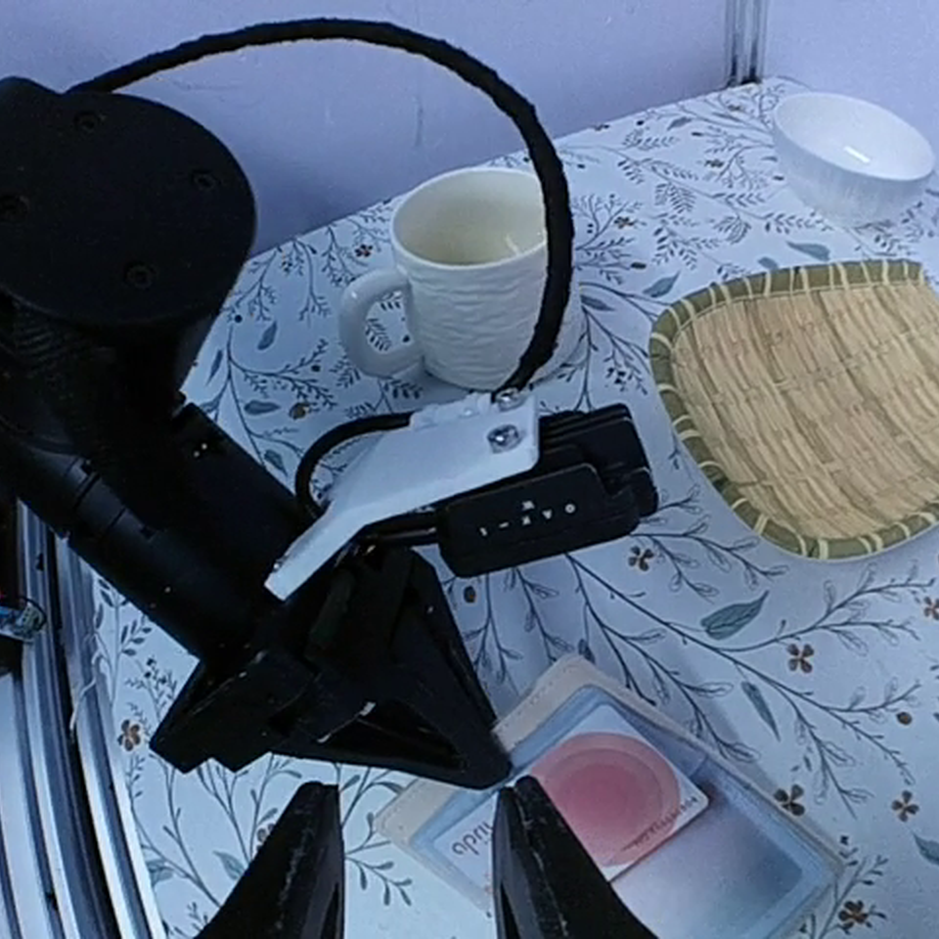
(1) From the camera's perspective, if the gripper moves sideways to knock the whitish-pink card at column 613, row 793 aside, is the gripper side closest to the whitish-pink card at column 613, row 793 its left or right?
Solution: Right.
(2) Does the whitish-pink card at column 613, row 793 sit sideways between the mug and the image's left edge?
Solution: No.
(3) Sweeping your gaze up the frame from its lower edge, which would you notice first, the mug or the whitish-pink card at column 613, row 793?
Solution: The whitish-pink card.
